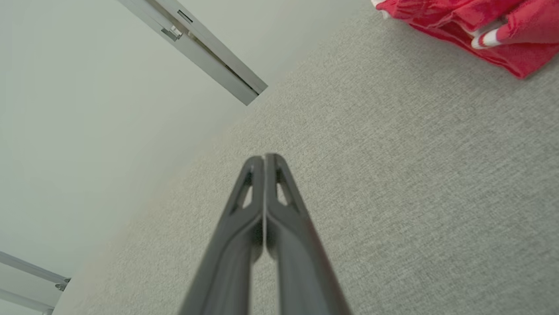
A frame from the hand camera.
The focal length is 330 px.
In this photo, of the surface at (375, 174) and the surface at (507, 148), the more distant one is the surface at (375, 174).
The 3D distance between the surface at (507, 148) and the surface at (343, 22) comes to twenty-eight centimetres.
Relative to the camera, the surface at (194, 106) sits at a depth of seventy-eight centimetres.
